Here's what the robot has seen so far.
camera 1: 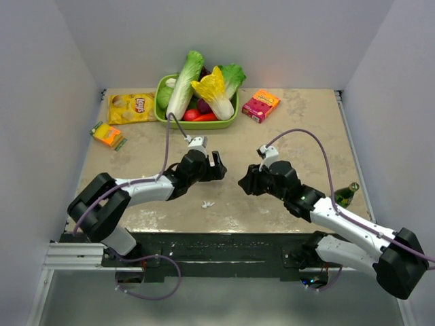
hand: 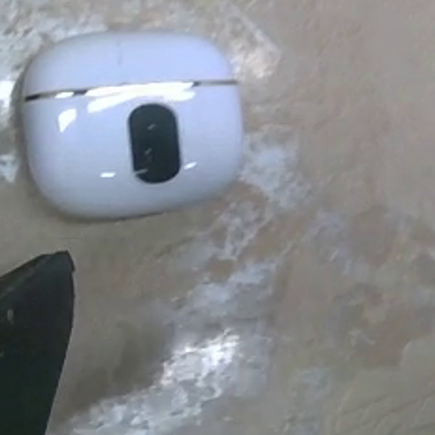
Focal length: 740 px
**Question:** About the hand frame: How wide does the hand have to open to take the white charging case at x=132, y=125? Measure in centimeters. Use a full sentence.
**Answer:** The span of the white charging case at x=132, y=125 from edge to edge is 5.2 cm.

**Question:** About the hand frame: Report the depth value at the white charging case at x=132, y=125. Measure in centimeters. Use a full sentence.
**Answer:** The range from the camera to the white charging case at x=132, y=125 is 17.0 cm.

